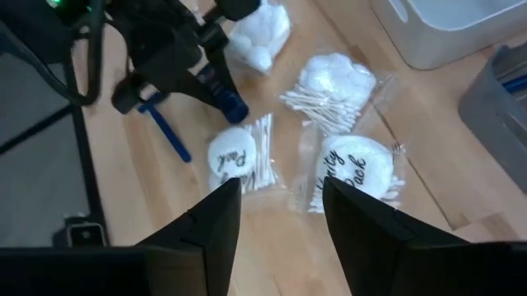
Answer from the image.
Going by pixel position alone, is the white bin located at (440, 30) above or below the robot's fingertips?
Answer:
above
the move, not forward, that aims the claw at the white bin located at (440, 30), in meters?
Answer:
right 0.132 metres, up 0.069 metres
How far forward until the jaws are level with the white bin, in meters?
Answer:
0.138 metres
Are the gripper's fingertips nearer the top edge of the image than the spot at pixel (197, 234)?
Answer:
yes
